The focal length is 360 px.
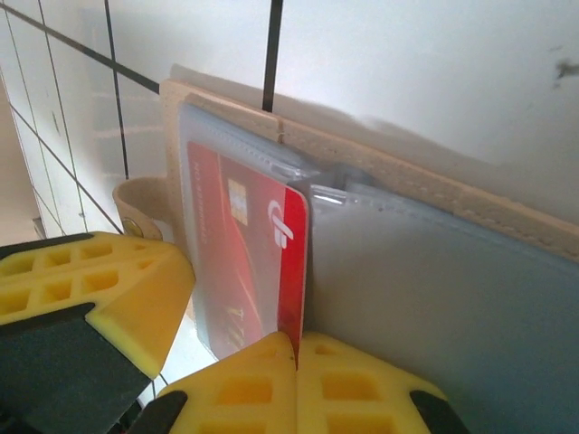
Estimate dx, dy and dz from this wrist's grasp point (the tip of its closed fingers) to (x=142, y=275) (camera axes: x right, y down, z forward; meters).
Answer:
(-0.049, -0.017, 0.021)

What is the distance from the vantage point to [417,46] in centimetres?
6.0

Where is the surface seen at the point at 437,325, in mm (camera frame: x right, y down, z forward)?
(27, 19, 64)

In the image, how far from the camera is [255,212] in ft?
0.294

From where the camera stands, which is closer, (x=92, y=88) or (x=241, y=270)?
(x=241, y=270)

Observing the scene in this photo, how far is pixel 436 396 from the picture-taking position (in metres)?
0.061

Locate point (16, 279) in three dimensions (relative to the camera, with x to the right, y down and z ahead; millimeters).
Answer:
(-85, 19, 111)

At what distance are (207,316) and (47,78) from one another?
0.210m

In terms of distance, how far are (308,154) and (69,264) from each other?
0.093 meters

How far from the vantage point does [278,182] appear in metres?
0.079

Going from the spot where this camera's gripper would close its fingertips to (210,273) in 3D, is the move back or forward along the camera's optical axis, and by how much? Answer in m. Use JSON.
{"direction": "forward", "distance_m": 0.029}

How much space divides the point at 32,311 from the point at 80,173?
172mm

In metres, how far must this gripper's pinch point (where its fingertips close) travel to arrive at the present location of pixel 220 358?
0.055

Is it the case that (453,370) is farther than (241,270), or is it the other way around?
(241,270)

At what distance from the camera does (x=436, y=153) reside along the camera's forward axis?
0.206 feet

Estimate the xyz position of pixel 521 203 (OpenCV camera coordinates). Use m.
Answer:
(0.036, -0.003, 0.055)

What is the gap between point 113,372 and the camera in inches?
4.26

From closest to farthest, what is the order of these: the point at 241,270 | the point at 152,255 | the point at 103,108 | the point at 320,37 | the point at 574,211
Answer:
the point at 574,211
the point at 320,37
the point at 241,270
the point at 152,255
the point at 103,108

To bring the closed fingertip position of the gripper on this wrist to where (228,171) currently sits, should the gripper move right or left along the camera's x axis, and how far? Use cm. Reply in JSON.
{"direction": "left", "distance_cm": 1.8}

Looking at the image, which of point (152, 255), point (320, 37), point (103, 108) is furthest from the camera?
point (103, 108)

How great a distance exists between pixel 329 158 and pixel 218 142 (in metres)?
0.034

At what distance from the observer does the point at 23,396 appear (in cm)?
9.7

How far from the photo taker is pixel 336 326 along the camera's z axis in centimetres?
8.3

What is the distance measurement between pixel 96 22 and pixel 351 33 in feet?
0.447

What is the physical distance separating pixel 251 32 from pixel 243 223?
0.157ft

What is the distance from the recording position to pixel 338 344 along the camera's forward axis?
0.081 meters

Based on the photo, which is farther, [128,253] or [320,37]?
[128,253]
